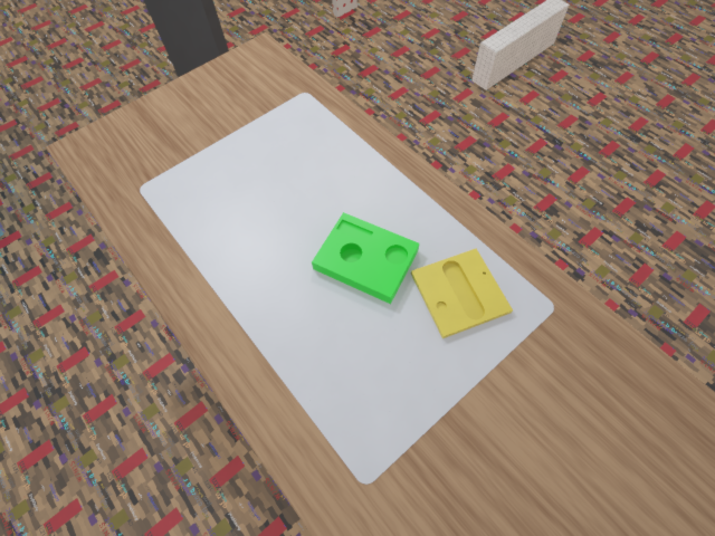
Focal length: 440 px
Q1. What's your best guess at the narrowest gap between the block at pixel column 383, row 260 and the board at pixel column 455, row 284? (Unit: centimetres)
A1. 0.6 cm

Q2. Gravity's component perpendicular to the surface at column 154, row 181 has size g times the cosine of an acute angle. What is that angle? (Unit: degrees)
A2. 2 deg

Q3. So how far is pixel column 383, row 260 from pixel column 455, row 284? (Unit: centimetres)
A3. 11.6 cm

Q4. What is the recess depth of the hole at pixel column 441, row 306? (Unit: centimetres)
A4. 0.6 cm

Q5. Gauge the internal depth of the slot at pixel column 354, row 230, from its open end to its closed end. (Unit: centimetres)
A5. 0.5 cm

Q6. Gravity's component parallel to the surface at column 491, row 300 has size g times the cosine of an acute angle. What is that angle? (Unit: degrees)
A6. 90 deg

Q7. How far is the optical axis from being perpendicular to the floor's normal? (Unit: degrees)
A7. 62 deg

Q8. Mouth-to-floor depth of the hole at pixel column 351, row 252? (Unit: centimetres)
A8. 1.8 cm

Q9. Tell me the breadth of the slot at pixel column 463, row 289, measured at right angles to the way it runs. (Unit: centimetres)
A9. 2.9 cm

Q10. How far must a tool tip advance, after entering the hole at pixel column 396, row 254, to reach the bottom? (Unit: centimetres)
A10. 0.9 cm

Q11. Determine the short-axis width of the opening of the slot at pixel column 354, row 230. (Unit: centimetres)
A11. 2.1 cm

